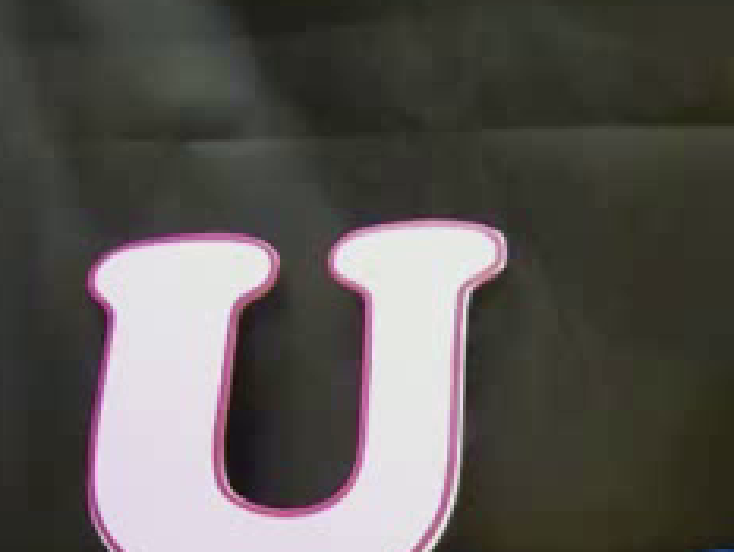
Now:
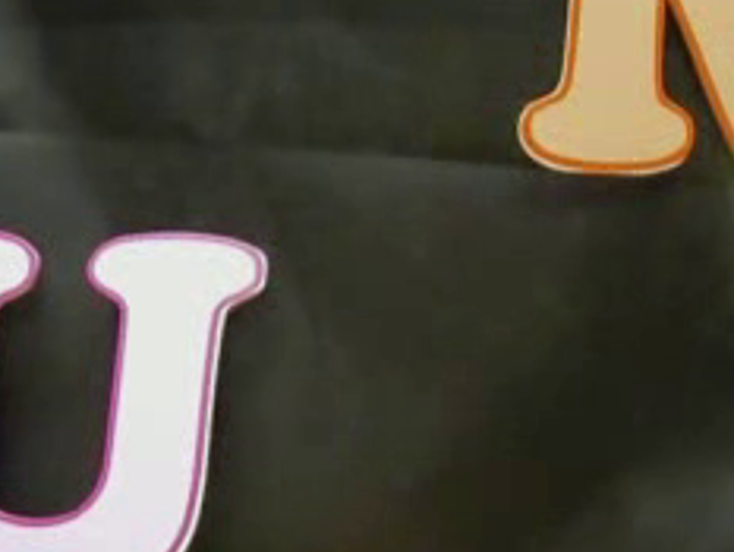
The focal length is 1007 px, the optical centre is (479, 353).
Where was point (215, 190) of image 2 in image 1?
[446, 176]
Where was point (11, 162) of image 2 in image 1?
[242, 168]
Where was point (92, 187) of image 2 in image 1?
[325, 184]
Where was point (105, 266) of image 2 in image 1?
[345, 259]
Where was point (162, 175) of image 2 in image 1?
[391, 165]
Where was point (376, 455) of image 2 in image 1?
[629, 424]
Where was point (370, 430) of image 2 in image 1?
[625, 402]
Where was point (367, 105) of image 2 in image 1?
[588, 79]
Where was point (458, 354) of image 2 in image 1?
[707, 319]
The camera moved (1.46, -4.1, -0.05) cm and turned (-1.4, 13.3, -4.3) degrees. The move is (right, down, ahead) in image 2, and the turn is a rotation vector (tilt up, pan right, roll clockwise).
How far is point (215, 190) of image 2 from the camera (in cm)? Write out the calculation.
Match in image 1: (446, 176)
Lens distortion: too large to triangulate
Depth ≈ 72.8 cm
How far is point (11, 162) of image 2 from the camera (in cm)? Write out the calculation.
Match in image 1: (242, 168)
Lens distortion: too large to triangulate
Depth ≈ 72.1 cm
